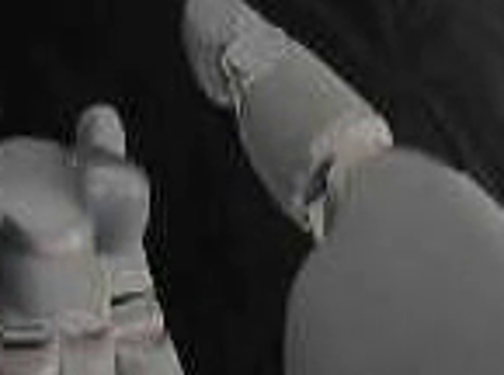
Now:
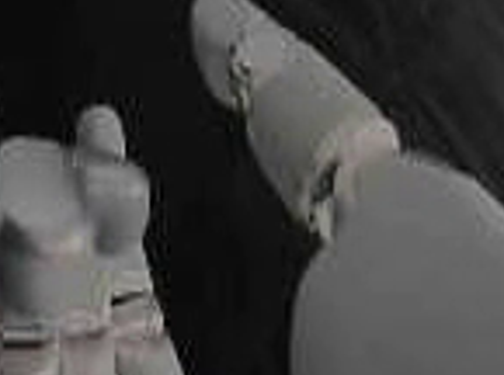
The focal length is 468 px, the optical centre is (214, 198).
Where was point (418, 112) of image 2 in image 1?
[420, 110]
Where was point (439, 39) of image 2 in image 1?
[442, 39]
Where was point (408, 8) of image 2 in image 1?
[411, 6]
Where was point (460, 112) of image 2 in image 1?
[462, 113]
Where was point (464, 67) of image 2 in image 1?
[466, 68]
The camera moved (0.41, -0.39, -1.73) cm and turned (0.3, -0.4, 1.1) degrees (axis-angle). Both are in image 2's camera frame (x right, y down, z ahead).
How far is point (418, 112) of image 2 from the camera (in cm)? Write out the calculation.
Same point in image 1: (420, 110)
Lens distortion: too large to triangulate
Depth ~ 110.3 cm
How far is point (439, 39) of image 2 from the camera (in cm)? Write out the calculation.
Same point in image 1: (442, 39)
Lens distortion: too large to triangulate
Depth ~ 124.8 cm
